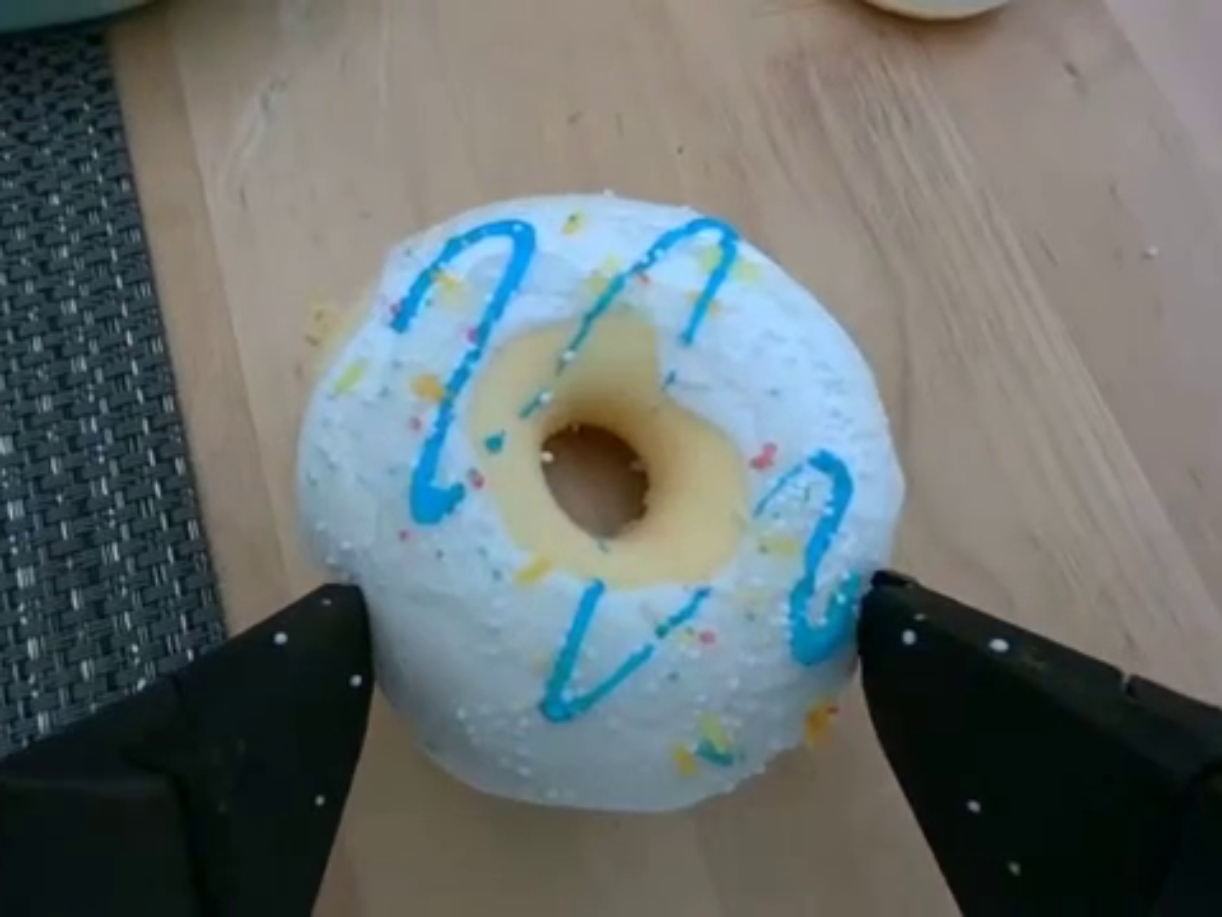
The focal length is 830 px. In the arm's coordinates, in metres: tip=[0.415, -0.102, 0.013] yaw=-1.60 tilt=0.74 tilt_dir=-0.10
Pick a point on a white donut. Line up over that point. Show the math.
White donut: at (609, 671)
Where the gripper would land: (619, 605)
Gap right in the image ≈ -0.004 m
Gap up in the image ≈ -0.010 m
Image right, in the arm's axes = (cos(yaw), sin(yaw)) = (cos(-1.60), sin(-1.60)) = (-0.029, -1.000)
Image up, in the arm's axes = (-sin(yaw), cos(yaw)) = (1.000, -0.029)
Move = gap right × image right + gap up × image up = -0.004 × (-0.029, -1.000) + (-0.010) × (1.000, -0.029) = (-0.010, 0.004) m
Goal = tip + move = (0.415, -0.102) + (-0.010, 0.004) = (0.405, -0.098) m
Distance to move = √((-0.010)² + 0.004²) = 0.011 m
Lined up already (within 0.02 m)? 0.011 < 0.02, so yes
